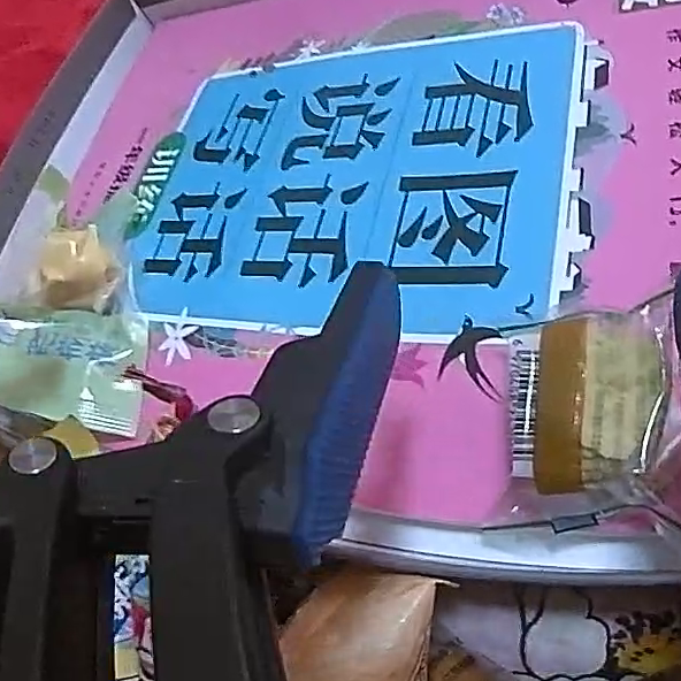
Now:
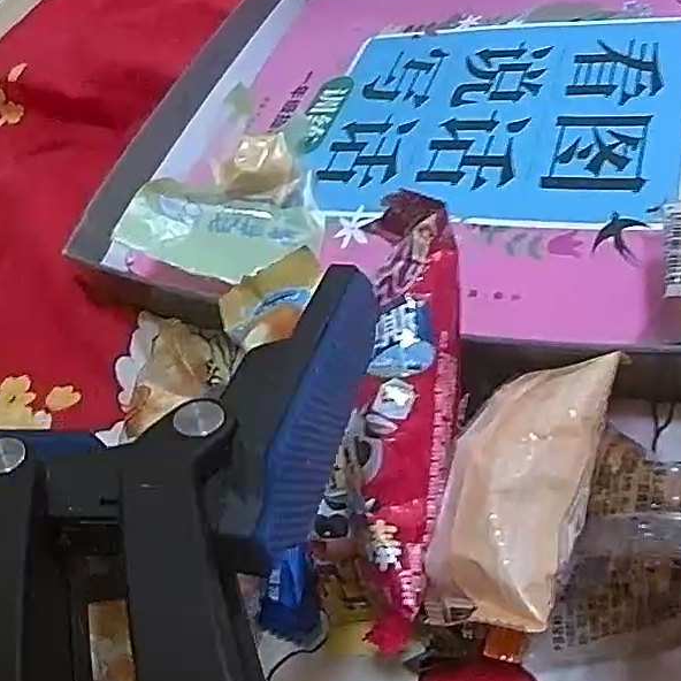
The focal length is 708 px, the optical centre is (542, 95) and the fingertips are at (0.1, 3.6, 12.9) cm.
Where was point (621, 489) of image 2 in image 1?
out of view
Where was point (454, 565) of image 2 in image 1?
out of view
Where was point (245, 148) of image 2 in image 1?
[53, 252]
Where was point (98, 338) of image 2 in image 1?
out of view
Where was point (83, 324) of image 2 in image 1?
out of view
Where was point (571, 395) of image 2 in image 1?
[372, 640]
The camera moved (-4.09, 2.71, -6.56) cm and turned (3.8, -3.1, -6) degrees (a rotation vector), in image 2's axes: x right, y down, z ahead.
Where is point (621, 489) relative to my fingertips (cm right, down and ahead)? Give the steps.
Match in image 1: out of view, so can't triangulate
Depth: about 14.0 cm
Right of the camera: about 1.8 cm
Down from the camera: about 8.8 cm
Offset = (right, down, depth) - fingertips = (1.8, 8.8, 14.0) - (0.1, 3.6, 12.9) = (1.7, 5.2, 1.1) cm
Would the fingertips close on that exact spot? no
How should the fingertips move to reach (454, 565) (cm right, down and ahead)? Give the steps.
Match in image 1: out of view, so can't triangulate
Depth: about 12.3 cm
Right of the camera: about -1.8 cm
Down from the camera: about 9.8 cm
Offset = (right, down, depth) - fingertips = (-1.8, 9.8, 12.3) - (0.1, 3.6, 12.9) = (-1.9, 6.2, -0.6) cm
Would the fingertips close on that exact spot? no
